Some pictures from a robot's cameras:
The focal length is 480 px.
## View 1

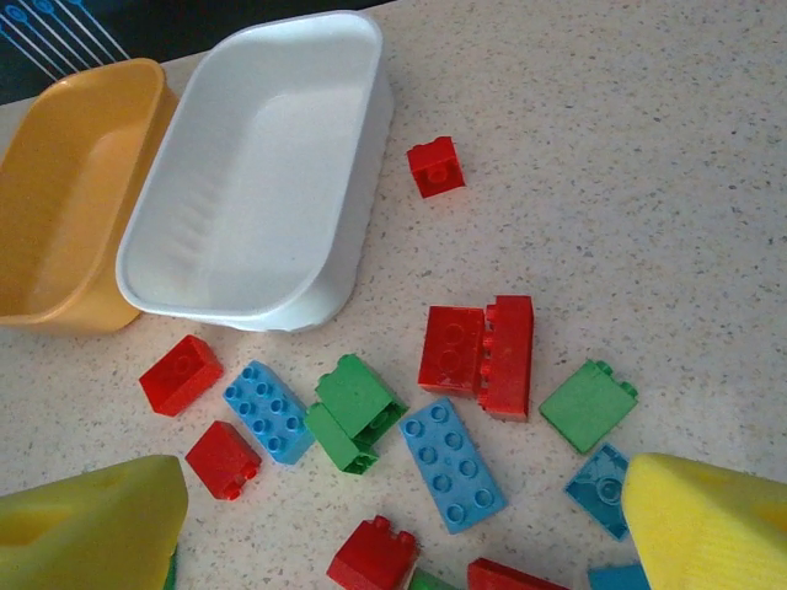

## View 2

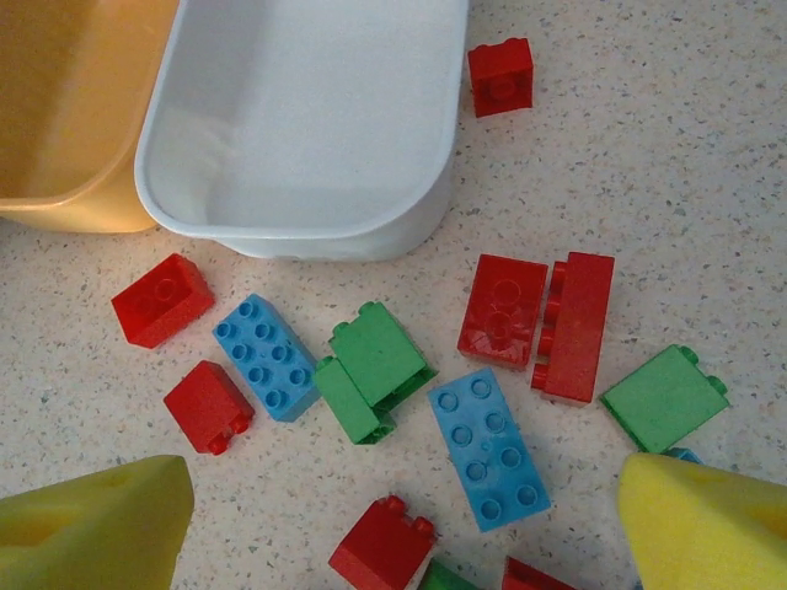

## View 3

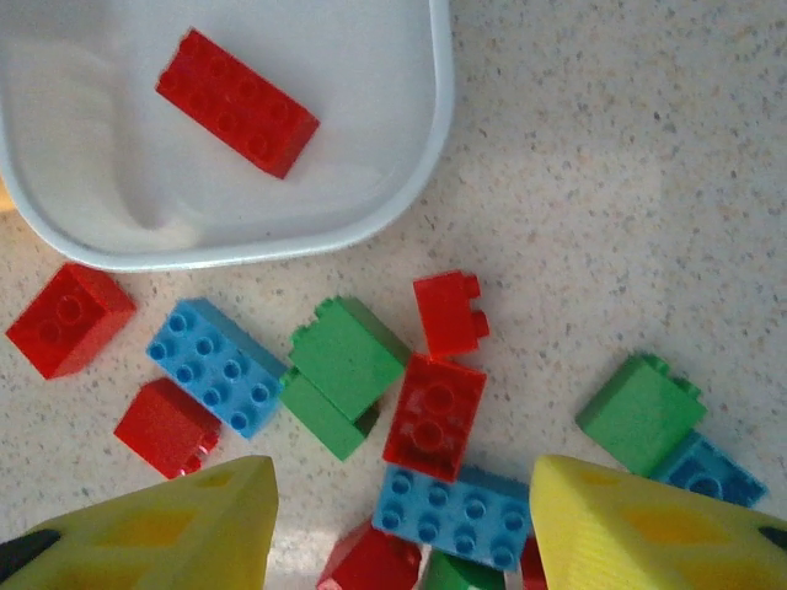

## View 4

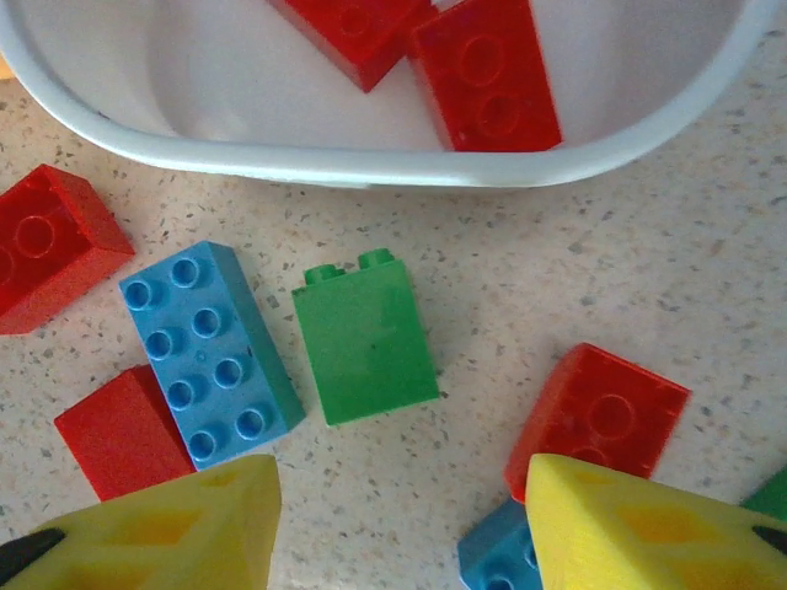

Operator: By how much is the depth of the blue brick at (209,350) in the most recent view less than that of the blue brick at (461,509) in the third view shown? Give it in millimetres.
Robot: 56
